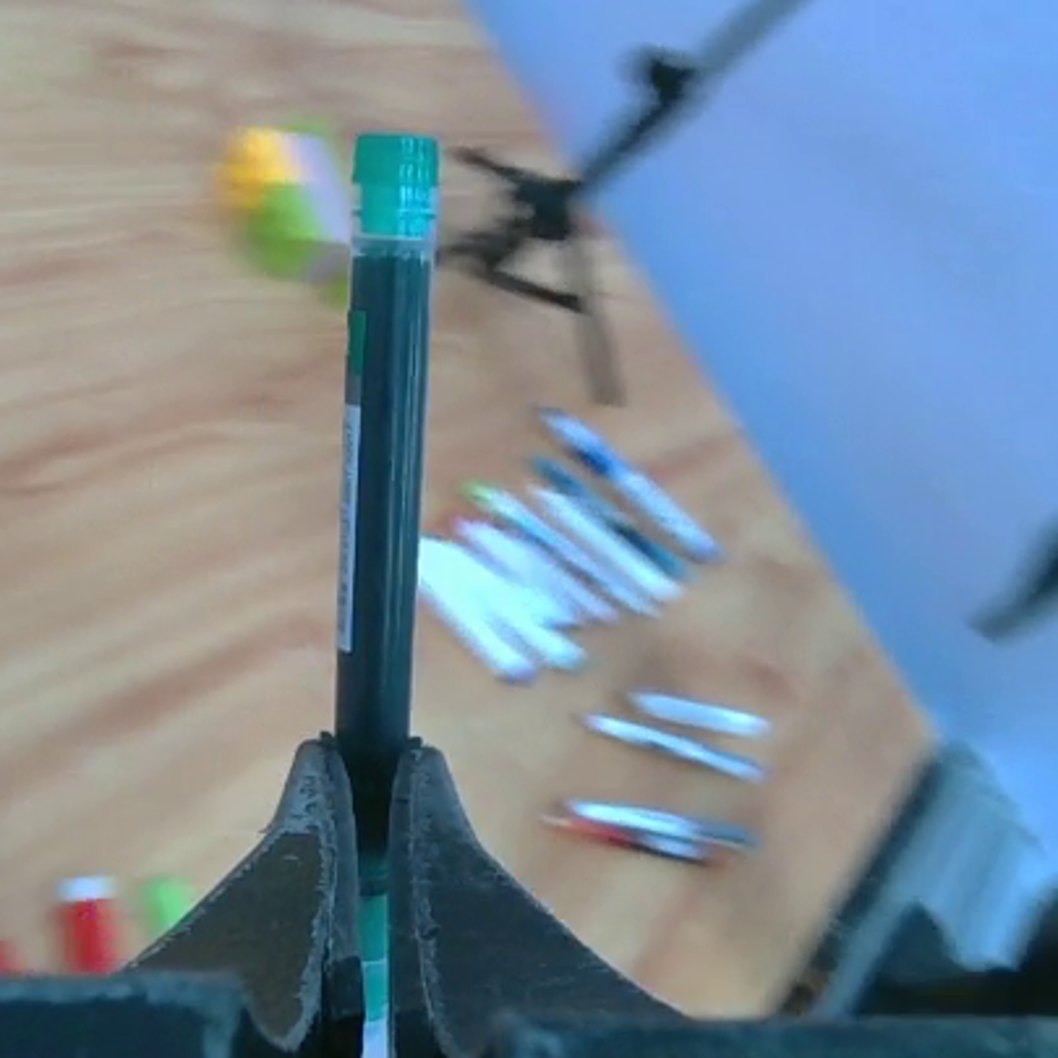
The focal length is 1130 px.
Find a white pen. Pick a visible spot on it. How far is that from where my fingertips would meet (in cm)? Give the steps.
Where the fingertips would meet: pixel (378, 770), depth ≈ 14.9 cm
White pen: pixel (573, 432), depth ≈ 63.7 cm
Forward = object depth - fingertip depth = 63.7 - 14.9 = 48.8 cm
Right of the fingertips ≈ 10.5 cm
Down from the fingertips ≈ -13.3 cm
Total distance = sqrt(forward^2 + right^2 + down^2) = sqrt(48.8^2 + 10.5^2 + (-13.3)^2) = 51.7 cm
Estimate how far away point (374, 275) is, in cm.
12.4
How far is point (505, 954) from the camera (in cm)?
8.2
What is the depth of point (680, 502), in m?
0.698
